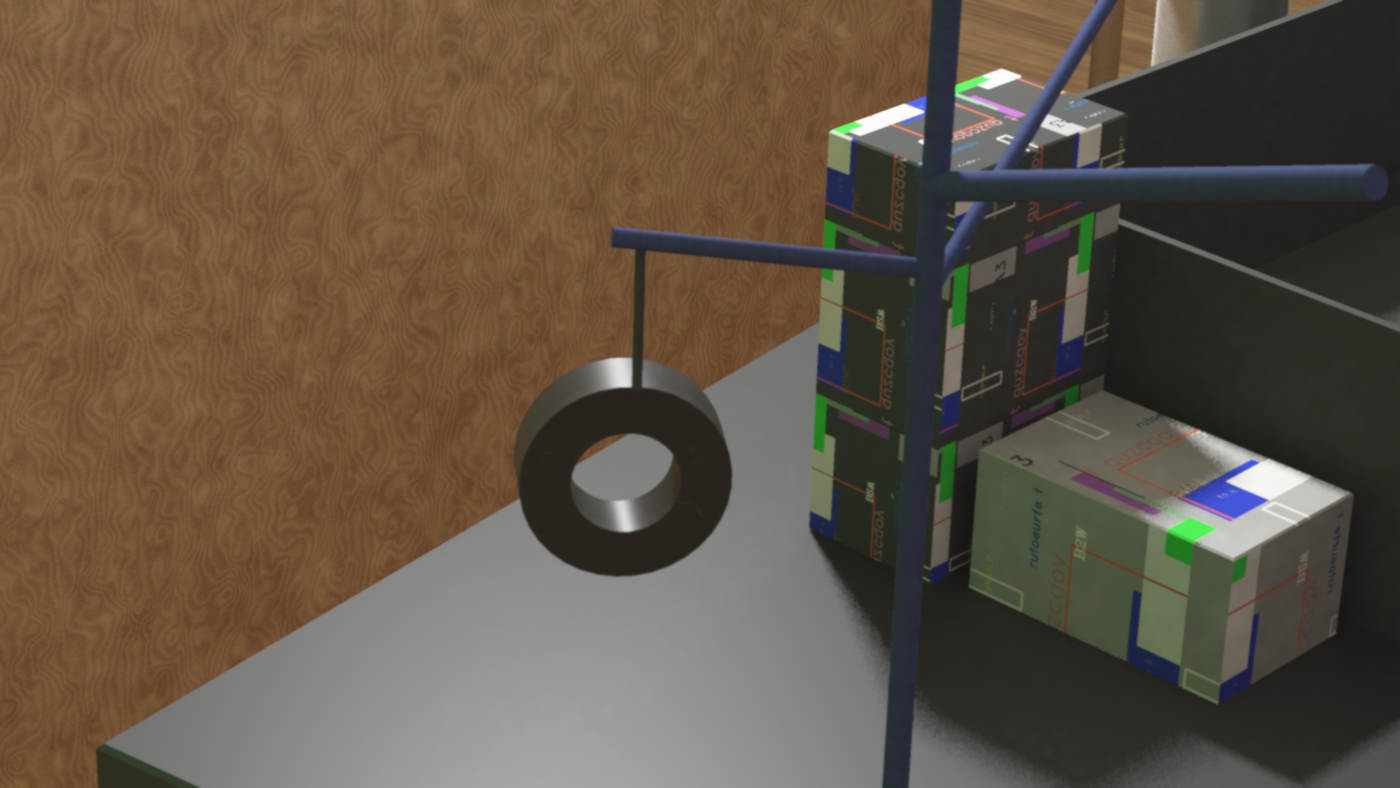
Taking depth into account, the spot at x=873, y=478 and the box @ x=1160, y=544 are 0.13 m apart.
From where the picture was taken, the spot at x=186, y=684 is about 1.59 m away.
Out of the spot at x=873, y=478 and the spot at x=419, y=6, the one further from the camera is the spot at x=419, y=6.
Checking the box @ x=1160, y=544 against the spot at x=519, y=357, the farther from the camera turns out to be the spot at x=519, y=357.
